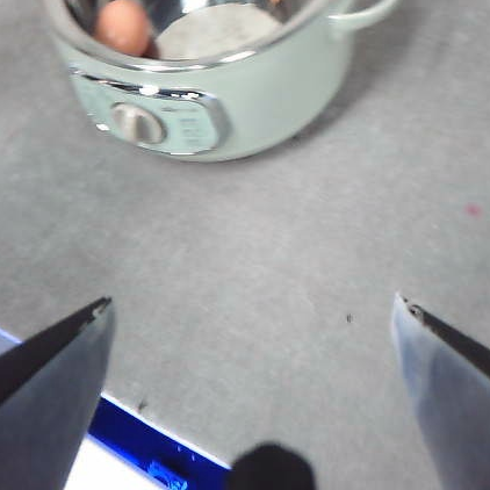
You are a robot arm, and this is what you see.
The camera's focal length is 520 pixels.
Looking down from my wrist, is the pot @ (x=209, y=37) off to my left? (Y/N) Y
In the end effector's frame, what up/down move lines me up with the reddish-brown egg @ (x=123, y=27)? 5.7 cm up
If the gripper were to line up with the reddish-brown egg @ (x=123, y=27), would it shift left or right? left
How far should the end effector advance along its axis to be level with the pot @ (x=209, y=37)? 38.0 cm
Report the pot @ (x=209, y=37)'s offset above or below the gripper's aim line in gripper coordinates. 4.6 cm up
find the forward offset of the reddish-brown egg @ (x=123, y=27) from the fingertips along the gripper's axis 32.5 cm
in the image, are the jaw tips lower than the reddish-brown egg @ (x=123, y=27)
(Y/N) Y
